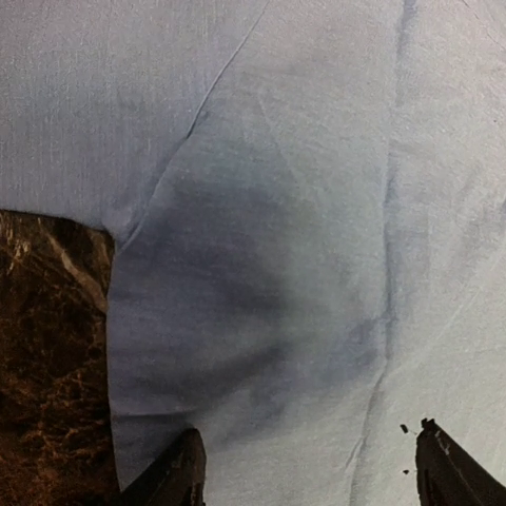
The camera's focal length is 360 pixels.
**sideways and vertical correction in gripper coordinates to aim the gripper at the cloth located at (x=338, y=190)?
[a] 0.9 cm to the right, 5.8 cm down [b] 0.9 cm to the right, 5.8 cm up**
[b]

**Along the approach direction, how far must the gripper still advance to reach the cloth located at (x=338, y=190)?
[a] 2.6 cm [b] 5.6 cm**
[b]

